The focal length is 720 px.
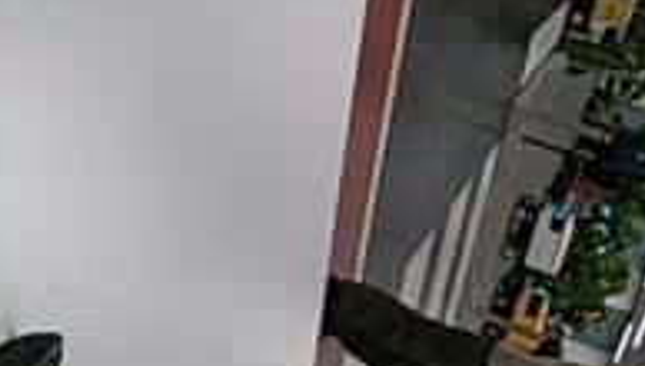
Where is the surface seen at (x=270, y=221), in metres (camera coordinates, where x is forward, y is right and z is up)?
(0.578, -0.040, -0.030)

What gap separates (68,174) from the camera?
1.160 feet

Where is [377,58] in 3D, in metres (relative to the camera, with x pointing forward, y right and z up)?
(3.229, 0.250, 0.565)

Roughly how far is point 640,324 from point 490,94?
17.228 ft

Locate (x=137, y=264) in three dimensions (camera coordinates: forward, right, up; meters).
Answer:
(0.434, -0.109, -0.048)

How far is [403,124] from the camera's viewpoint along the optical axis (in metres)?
3.85

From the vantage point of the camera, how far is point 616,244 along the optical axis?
350.52 inches

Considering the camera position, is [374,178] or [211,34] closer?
[211,34]

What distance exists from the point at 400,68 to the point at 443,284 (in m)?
2.88

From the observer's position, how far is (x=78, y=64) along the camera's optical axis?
333 mm

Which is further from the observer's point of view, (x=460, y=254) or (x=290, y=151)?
(x=460, y=254)

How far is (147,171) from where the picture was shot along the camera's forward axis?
16.16 inches

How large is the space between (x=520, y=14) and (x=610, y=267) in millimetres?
4662

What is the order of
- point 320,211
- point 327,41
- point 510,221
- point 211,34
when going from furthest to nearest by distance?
1. point 510,221
2. point 320,211
3. point 327,41
4. point 211,34

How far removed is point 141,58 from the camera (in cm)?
37.1

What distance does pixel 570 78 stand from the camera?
836.6 centimetres

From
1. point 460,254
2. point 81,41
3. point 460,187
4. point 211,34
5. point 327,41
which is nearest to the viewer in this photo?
point 81,41

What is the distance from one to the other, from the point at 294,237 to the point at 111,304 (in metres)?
0.23

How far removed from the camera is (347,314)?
9.650 ft

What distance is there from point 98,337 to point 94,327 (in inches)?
0.42

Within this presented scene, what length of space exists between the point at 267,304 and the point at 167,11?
32.2 centimetres

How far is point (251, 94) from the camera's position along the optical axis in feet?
1.58

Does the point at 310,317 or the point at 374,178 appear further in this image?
the point at 374,178
